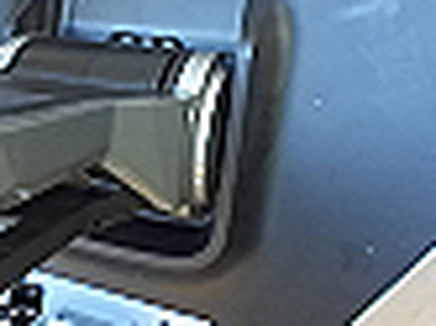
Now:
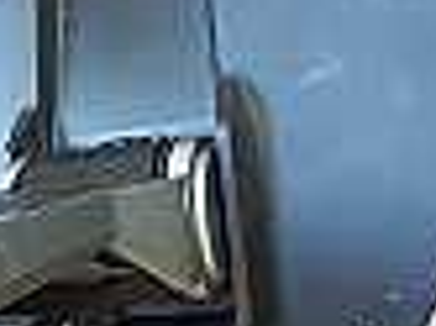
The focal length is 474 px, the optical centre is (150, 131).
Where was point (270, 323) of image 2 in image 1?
[243, 249]
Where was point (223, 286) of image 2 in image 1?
[206, 208]
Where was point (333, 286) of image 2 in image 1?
[315, 229]
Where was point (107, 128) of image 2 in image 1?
[121, 19]
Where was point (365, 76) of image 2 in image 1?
[414, 22]
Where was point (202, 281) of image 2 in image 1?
[187, 202]
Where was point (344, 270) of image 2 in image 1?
[330, 217]
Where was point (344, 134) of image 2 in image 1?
[372, 80]
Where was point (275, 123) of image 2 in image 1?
[302, 53]
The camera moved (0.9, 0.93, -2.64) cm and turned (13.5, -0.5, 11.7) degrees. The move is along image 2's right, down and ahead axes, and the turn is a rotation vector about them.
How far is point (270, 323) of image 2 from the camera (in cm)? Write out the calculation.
Same point in image 1: (243, 249)
Lens distortion: small
Without the rotation = (243, 249) rotated by (-13.5, 0.5, -11.7) degrees = (292, 352)
Shift in y = 352 - 323 = 29 px
Pixels from centre = 352 - 131 = 221 px
Depth = (focal length * move down - pixels from centre * move ahead) / shift = (474 * 0.93 - 221 * (-2.64)) / 29 = (440.82 - (-583.44)) / 29 = 1024.26 / 29 = 35.3 cm
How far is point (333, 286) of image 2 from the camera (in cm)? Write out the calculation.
Same point in image 1: (315, 229)
Lens distortion: small
Without the rotation = (315, 229) rotated by (-13.5, 0.5, -11.7) degrees = (361, 313)
Shift in x = 361 - 333 = 28 px
Pixels from centre = 361 - 150 = 211 px
Depth = (focal length * move right - pixels from centre * move ahead) / shift = (474 * 0.9 - 211 * (-2.64)) / 28 = (426.6 - (-557.04)) / 28 = 983.64 / 28 = 35.1 cm
